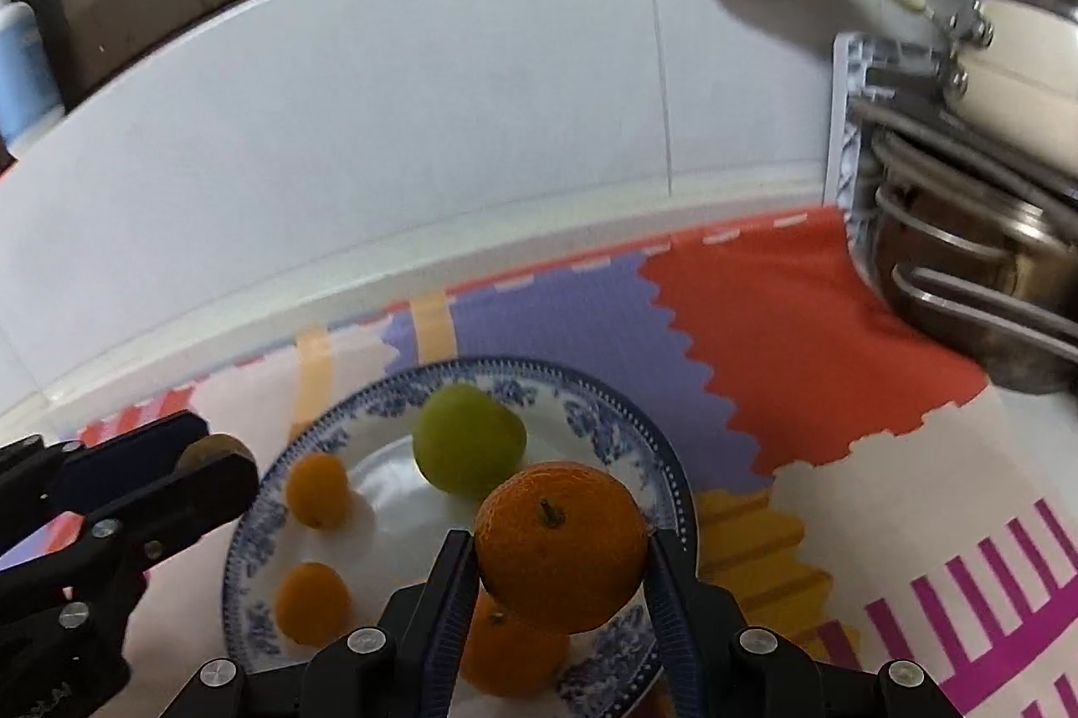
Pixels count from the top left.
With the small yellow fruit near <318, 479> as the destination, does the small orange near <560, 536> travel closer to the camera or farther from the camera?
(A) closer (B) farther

(B)

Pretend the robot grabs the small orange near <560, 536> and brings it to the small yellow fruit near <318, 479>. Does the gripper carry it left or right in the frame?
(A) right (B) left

(B)

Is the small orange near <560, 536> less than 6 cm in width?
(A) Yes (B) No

(A)

